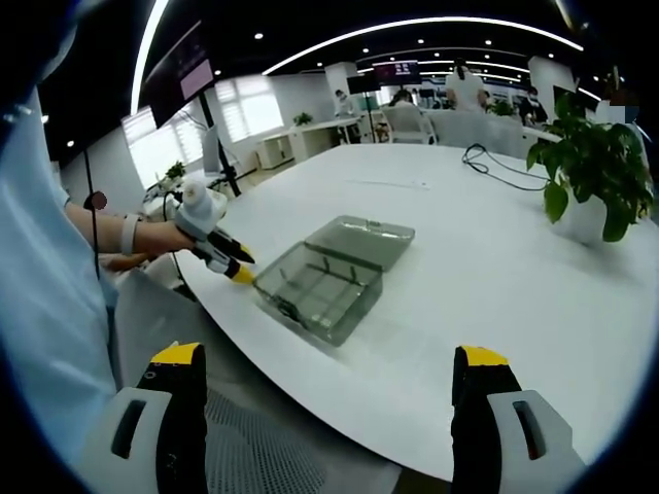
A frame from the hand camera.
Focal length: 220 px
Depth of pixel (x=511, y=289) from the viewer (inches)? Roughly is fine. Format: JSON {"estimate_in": 9}
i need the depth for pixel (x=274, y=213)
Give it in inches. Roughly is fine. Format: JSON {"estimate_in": 24}
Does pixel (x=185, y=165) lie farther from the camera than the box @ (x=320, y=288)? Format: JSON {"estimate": true}
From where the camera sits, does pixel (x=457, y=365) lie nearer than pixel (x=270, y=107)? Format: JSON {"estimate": true}
